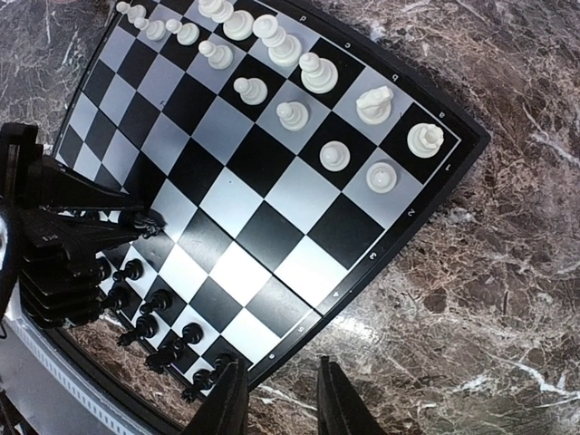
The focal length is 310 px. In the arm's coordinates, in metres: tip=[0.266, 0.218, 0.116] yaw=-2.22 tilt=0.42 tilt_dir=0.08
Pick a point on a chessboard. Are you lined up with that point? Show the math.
Chessboard: at (285, 221)
Going straight down, the gripper lands at: (326, 287)
Error right in the picture ≈ -0.025 m
Error up in the picture ≈ 0.038 m
Picture right, in the arm's axes = (cos(yaw), sin(yaw)) = (cos(-2.22), sin(-2.22)) = (-0.605, -0.797)
Picture up, in the arm's axes = (-sin(yaw), cos(yaw)) = (0.797, -0.605)
Move = error right × picture right + error up × picture up = -0.025 × (-0.605, -0.797) + 0.038 × (0.797, -0.605) = (0.045, -0.003) m
Target = tip + move = (0.266, 0.218) + (0.045, -0.003) = (0.311, 0.215) m
Distance to move = √(0.045² + (-0.003)²) = 0.045 m
Lined up (within 0.02 m)? 0.045 ≥ 0.02, so no
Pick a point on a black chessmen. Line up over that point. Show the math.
Black chessmen: at (131, 272)
Going straight down, the gripper lands at: (326, 287)
Error right in the picture ≈ -0.143 m
Error up in the picture ≈ -0.004 m
Picture right, in the arm's axes = (cos(yaw), sin(yaw)) = (cos(-2.22), sin(-2.22)) = (-0.605, -0.797)
Picture up, in the arm's axes = (-sin(yaw), cos(yaw)) = (0.797, -0.605)
Move = error right × picture right + error up × picture up = -0.143 × (-0.605, -0.797) + (-0.004) × (0.797, -0.605) = (0.083, 0.116) m
Target = tip + move = (0.266, 0.218) + (0.083, 0.116) = (0.349, 0.334) m
Distance to move = √(0.083² + 0.116²) = 0.143 m
Lined up before the move (within 0.02 m)? 0.143 ≥ 0.02, so no
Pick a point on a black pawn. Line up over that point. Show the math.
Black pawn: at (146, 330)
Going straight down, the gripper lands at: (326, 287)
Error right in the picture ≈ -0.135 m
Error up in the picture ≈ -0.050 m
Picture right, in the arm's axes = (cos(yaw), sin(yaw)) = (cos(-2.22), sin(-2.22)) = (-0.605, -0.797)
Picture up, in the arm's axes = (-sin(yaw), cos(yaw)) = (0.797, -0.605)
Move = error right × picture right + error up × picture up = -0.135 × (-0.605, -0.797) + (-0.050) × (0.797, -0.605) = (0.042, 0.138) m
Target = tip + move = (0.266, 0.218) + (0.042, 0.138) = (0.308, 0.356) m
Distance to move = √(0.042² + 0.138²) = 0.144 m
Lined up before the move (within 0.02 m)? 0.144 ≥ 0.02, so no
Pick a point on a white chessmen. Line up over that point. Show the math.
White chessmen: at (426, 136)
Going straight down, the gripper lands at: (326, 287)
Error right in the picture ≈ 0.052 m
Error up in the picture ≈ 0.084 m
Picture right, in the arm's axes = (cos(yaw), sin(yaw)) = (cos(-2.22), sin(-2.22)) = (-0.605, -0.797)
Picture up, in the arm's axes = (-sin(yaw), cos(yaw)) = (0.797, -0.605)
Move = error right × picture right + error up × picture up = 0.052 × (-0.605, -0.797) + 0.084 × (0.797, -0.605) = (0.035, -0.092) m
Target = tip + move = (0.266, 0.218) + (0.035, -0.092) = (0.301, 0.126) m
Distance to move = √(0.035² + (-0.092)²) = 0.098 m
Lined up before the move (within 0.02 m)? 0.098 ≥ 0.02, so no
